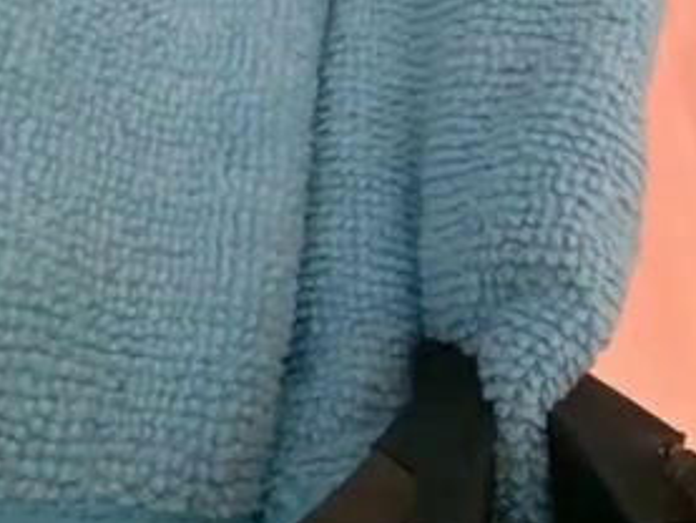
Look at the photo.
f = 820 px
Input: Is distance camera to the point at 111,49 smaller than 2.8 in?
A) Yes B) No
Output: B) No
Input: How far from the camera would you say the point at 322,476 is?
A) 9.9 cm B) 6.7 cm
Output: A) 9.9 cm
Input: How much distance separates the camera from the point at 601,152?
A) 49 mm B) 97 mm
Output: B) 97 mm
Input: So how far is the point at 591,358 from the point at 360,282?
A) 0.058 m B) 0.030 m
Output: B) 0.030 m
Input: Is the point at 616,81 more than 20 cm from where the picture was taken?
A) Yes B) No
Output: B) No
